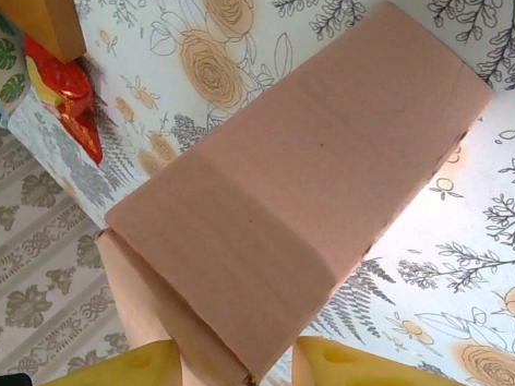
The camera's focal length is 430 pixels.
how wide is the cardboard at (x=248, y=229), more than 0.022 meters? yep
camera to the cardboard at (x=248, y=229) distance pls 8.9 centimeters
